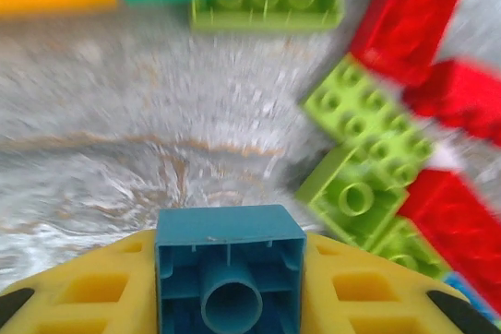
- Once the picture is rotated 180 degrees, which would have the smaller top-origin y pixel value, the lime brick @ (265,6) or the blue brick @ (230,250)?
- The blue brick
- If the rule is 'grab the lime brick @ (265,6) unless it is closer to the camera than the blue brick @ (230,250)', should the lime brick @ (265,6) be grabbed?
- Yes
